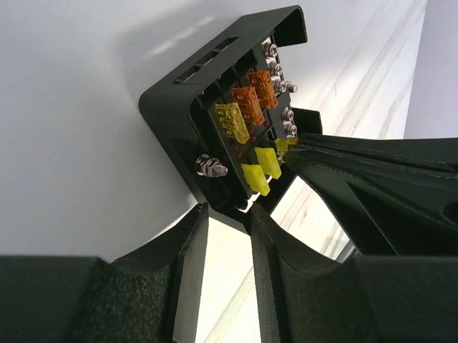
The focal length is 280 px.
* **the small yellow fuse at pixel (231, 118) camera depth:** 11.2 centimeters
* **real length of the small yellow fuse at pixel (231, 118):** 1.7 centimeters
